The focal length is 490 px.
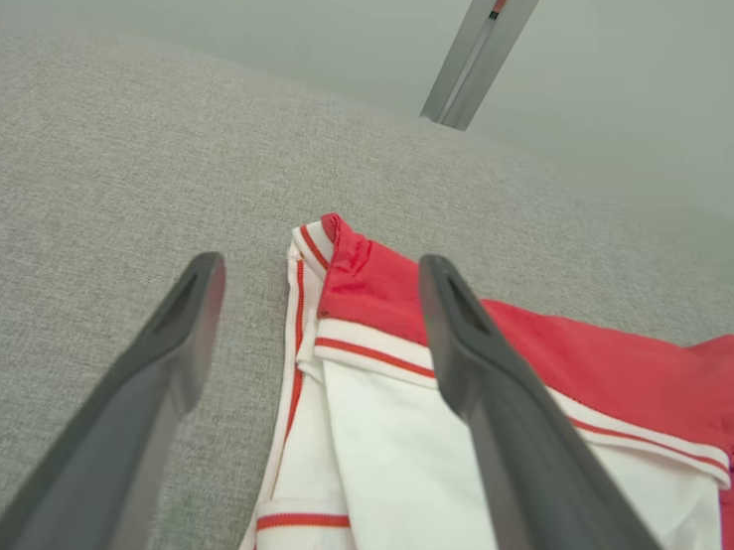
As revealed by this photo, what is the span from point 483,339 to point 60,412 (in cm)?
15.0

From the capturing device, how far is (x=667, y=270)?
1.198ft

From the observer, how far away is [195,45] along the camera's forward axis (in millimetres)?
648

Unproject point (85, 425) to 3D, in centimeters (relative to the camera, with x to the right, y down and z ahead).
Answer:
(-3.8, 2.0, 6.2)

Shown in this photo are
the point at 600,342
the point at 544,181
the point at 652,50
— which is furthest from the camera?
the point at 652,50

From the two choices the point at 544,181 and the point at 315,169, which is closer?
the point at 315,169

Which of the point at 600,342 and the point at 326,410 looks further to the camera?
the point at 600,342

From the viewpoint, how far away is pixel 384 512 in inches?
6.77

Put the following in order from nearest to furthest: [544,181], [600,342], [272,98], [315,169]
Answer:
[600,342] < [315,169] < [272,98] < [544,181]

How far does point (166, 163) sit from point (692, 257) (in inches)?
15.40

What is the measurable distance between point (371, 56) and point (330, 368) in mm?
595

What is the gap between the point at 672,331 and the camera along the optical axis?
312mm

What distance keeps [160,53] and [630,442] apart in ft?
1.288

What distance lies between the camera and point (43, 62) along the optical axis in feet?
0.958

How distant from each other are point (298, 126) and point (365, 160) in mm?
54

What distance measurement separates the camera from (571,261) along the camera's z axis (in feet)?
1.072

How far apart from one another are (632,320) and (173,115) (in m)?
0.306

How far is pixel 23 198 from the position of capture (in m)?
0.207

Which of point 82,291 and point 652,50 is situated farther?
point 652,50

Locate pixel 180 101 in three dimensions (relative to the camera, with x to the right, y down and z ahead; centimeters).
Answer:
(-12.6, -11.7, 30.7)

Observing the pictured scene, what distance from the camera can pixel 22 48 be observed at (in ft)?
0.976

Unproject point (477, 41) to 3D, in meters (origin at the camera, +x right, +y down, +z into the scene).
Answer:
(0.151, -0.324, 0.671)

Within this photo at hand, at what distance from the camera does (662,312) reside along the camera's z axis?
324 mm
